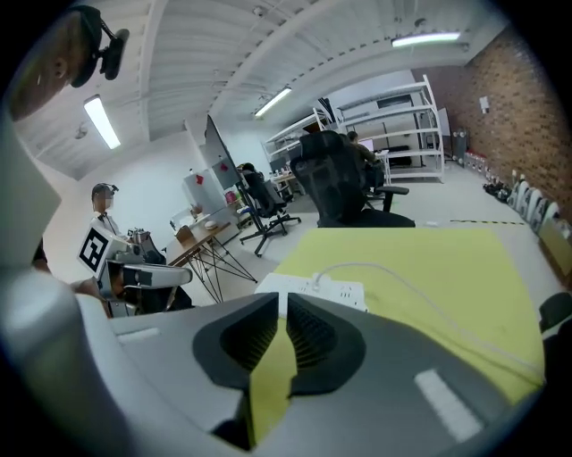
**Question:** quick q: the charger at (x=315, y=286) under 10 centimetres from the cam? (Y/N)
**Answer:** N

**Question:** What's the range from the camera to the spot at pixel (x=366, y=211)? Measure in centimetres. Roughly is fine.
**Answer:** Maybe 97 centimetres.

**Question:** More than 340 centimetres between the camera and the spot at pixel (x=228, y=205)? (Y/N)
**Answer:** N

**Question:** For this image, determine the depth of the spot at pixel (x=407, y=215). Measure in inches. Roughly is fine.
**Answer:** It's about 54 inches away.

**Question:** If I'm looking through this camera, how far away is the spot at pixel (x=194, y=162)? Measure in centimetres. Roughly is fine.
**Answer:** 244 centimetres from the camera.

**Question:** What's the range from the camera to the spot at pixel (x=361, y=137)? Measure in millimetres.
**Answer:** Around 3184 millimetres.

